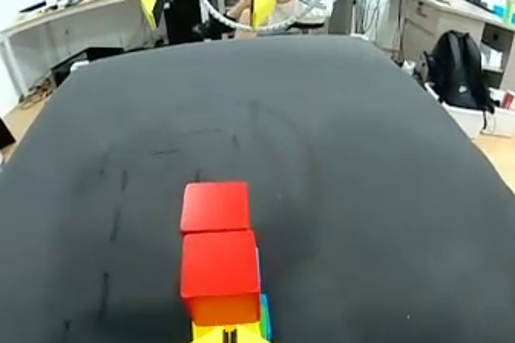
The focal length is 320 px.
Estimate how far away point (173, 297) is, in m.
0.249
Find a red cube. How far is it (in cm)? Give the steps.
Position in the image: (221, 277)
Opposite edges: (182, 281), (258, 276)
Size in pixels = √((258 − 182)² + (281 − 276)²) = 76 px
True size ≈ 3.0 cm
Depth = focal length × true size / size in pixels = 320 × 3.0 / 76 = 12.6 cm
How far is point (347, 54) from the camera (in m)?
0.562
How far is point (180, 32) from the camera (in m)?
2.189
